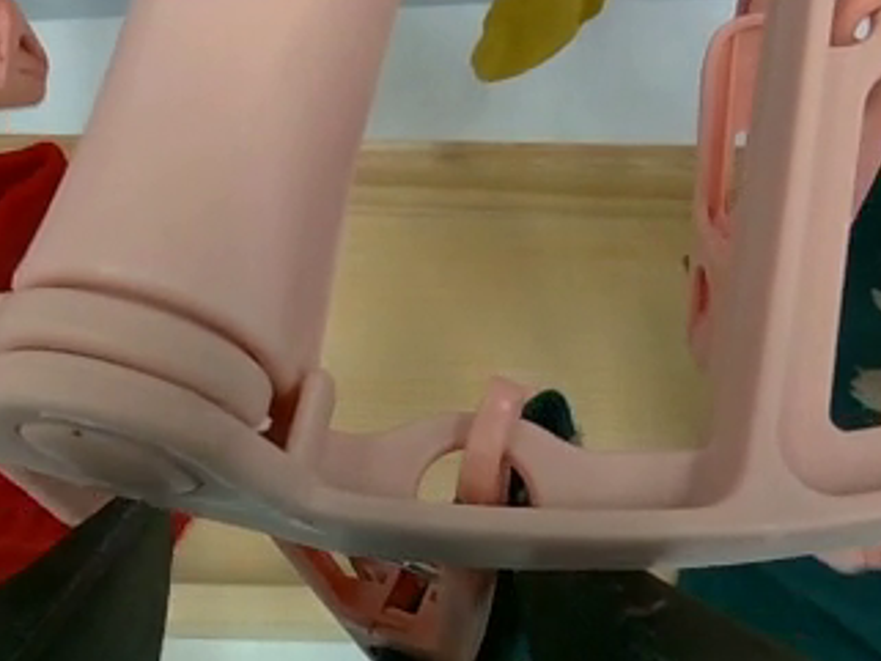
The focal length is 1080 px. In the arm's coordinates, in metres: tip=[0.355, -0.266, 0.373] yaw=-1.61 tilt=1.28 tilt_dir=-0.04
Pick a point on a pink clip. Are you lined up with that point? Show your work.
Pink clip: at (396, 607)
Going straight down, the gripper lands at: (333, 515)
Error right in the image ≈ 0.009 m
Error up in the image ≈ -0.015 m
Image right, in the arm's axes = (cos(yaw), sin(yaw)) = (cos(-1.61), sin(-1.61)) = (-0.039, -0.999)
Image up, in the arm's axes = (-sin(yaw), cos(yaw)) = (0.999, -0.039)
Move = error right × image right + error up × image up = 0.009 × (-0.039, -0.999) + (-0.015) × (0.999, -0.039) = (-0.015, -0.008) m
Target = tip + move = (0.355, -0.266) + (-0.015, -0.008) = (0.340, -0.274) m
Distance to move = √((-0.015)² + (-0.008)²) = 0.017 m
Lined up (within 0.02 m)? 0.017 < 0.02, so yes
